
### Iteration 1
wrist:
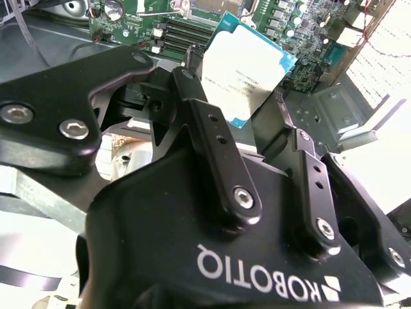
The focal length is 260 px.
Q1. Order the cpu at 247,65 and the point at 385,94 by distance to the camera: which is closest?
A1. The cpu at 247,65, by the look of it.

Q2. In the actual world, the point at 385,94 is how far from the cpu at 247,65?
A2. It's about 18.6 cm.

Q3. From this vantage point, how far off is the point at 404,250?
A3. I'd estimate 8.3 cm.

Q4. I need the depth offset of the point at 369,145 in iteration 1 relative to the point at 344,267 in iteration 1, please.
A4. It's 16.7 cm farther away.

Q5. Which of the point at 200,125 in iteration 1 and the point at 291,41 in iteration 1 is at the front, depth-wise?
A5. The point at 200,125 in iteration 1 is the nearer one.


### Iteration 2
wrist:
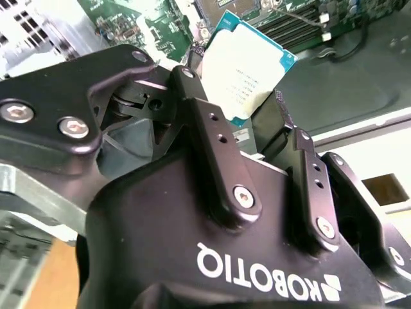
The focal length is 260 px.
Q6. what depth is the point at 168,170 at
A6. Roughly 6.5 cm.

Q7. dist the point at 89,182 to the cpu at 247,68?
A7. Looks like 9.5 cm.

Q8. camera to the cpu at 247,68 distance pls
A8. I'd say 12.7 cm.

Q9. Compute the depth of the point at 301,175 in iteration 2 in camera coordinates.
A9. Roughly 8.4 cm.


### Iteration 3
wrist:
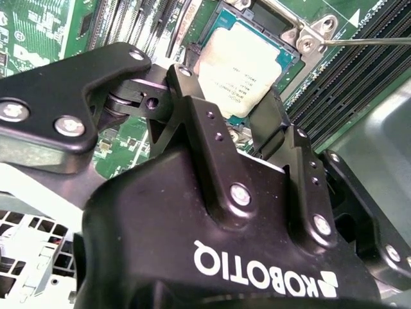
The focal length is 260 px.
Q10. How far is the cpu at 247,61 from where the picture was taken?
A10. The cpu at 247,61 sits about 13.5 cm away.

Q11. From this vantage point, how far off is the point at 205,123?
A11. Roughly 7.8 cm.

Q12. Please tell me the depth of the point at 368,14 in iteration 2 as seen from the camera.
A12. Close to 26.4 cm.

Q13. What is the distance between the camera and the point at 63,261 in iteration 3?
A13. Roughly 21.8 cm from the viewpoint.

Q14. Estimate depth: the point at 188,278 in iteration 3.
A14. It's 4.8 cm away.

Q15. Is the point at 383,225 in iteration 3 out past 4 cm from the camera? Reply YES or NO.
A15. YES

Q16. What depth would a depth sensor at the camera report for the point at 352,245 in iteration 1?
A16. Around 9.0 cm.

